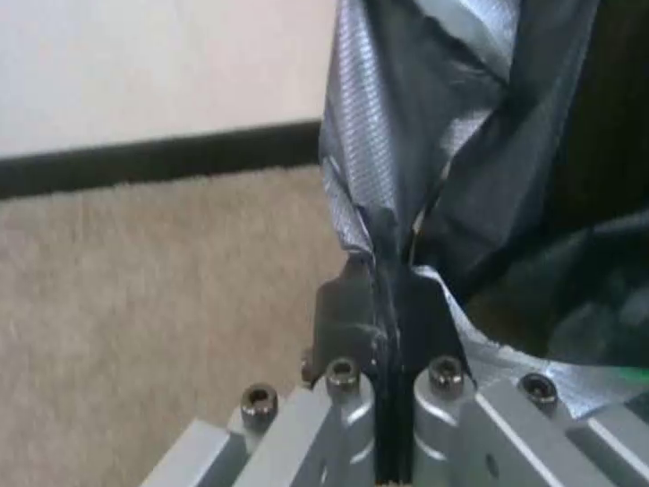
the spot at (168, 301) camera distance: 20.3 inches
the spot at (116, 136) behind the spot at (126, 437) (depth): 7.2 inches
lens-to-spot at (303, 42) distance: 21.0 inches
